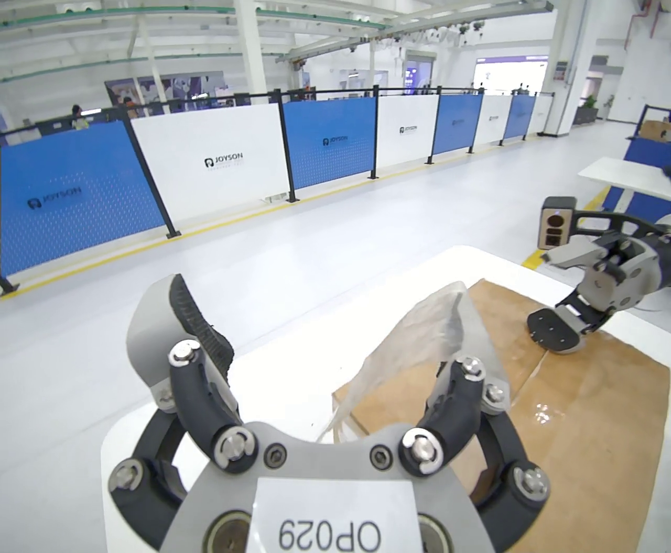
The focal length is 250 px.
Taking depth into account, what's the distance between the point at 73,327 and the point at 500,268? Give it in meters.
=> about 2.373 meters
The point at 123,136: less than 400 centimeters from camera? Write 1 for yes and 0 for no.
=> 1
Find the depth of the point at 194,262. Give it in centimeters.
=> about 212.3 centimeters
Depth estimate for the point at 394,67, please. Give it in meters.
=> about 6.429 meters
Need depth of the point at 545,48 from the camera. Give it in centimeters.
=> about 503.1 centimeters
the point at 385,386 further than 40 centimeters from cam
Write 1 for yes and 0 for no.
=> 0
